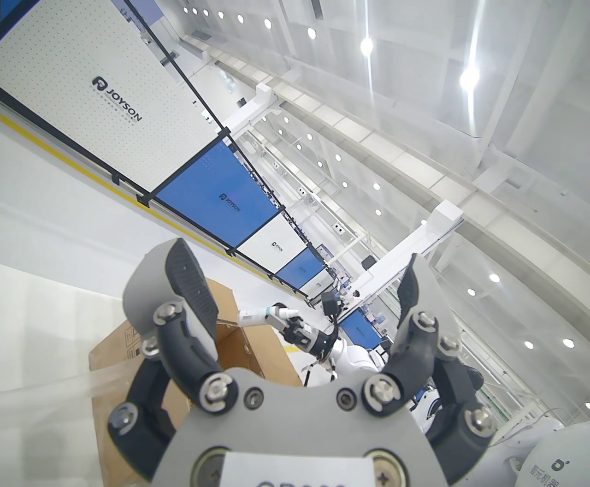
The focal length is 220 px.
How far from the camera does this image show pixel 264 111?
37.445 feet

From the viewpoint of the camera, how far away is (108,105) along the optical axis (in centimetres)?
163.1

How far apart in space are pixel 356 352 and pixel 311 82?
13.112m

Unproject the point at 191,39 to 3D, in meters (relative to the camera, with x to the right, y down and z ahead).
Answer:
(-6.319, -11.744, 11.914)

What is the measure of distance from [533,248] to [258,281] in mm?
7767

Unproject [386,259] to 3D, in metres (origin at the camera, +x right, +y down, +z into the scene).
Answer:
(3.130, 0.607, 7.979)

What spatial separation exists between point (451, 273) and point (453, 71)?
24.512 ft

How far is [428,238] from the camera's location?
300.61 inches

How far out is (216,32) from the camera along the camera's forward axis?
12202mm

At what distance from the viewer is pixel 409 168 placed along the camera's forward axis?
818.2 cm

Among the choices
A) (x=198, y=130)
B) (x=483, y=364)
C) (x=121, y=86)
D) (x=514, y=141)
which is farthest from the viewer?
(x=483, y=364)

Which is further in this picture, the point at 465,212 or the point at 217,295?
the point at 465,212

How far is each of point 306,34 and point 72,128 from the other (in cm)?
1102.7

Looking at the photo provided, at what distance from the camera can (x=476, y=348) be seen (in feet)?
28.098

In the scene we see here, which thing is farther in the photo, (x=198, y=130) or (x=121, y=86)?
(x=198, y=130)

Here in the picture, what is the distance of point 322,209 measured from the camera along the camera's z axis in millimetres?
10665

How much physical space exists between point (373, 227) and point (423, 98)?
5361 millimetres

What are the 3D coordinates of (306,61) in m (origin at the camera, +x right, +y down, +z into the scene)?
(0.262, -8.550, 9.998)

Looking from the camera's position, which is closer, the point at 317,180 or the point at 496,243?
the point at 496,243

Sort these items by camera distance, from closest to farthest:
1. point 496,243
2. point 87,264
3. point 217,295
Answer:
point 217,295 < point 87,264 < point 496,243

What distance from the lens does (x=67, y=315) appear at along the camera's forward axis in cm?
40.3

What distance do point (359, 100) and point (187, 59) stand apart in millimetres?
9924

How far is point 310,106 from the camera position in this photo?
35.247 ft
